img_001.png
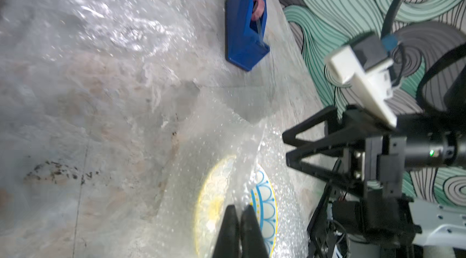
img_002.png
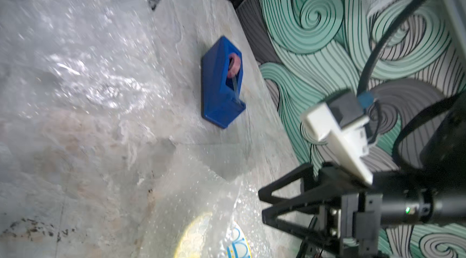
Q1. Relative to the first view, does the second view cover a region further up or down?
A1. Up

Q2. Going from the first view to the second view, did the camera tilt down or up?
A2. Up

